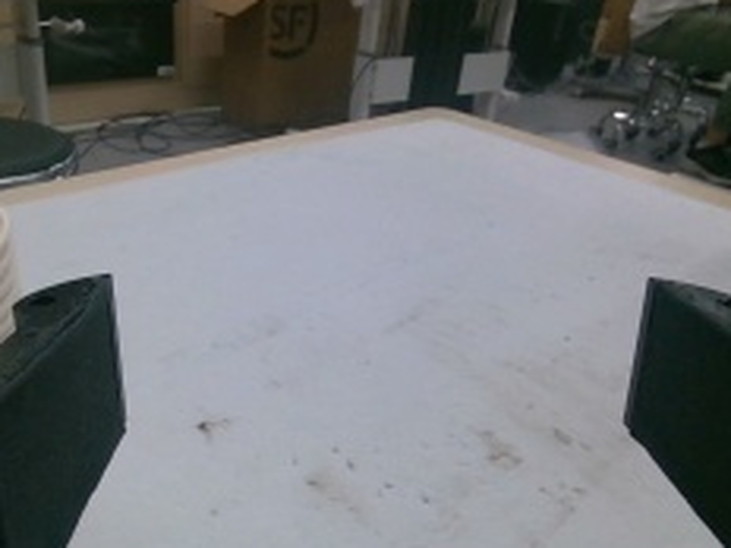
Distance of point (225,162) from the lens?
Roughly 53 cm from the viewpoint.
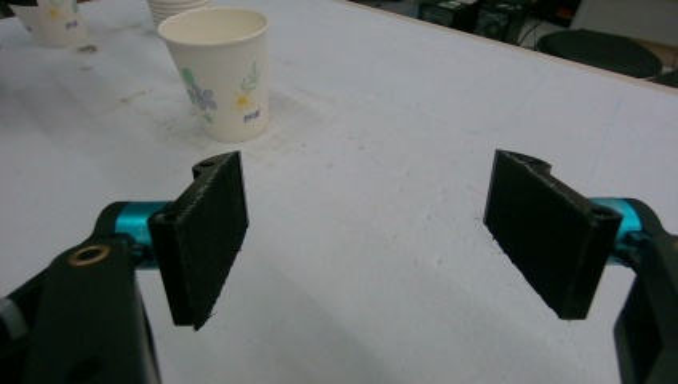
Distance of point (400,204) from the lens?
Roughly 23 cm from the viewpoint.
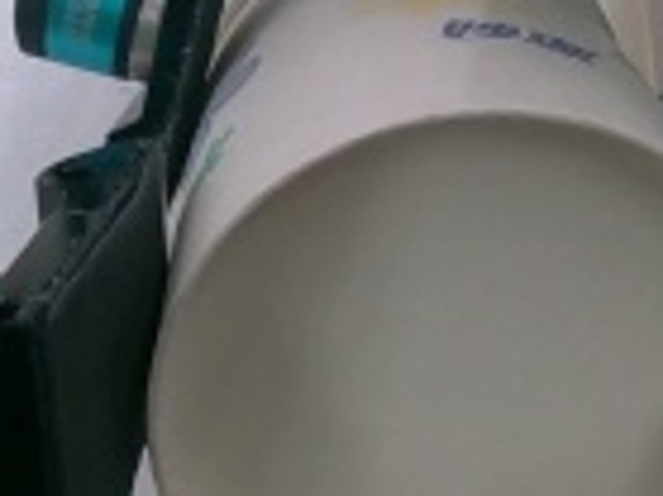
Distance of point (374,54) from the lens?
Roughly 9 cm from the viewpoint.
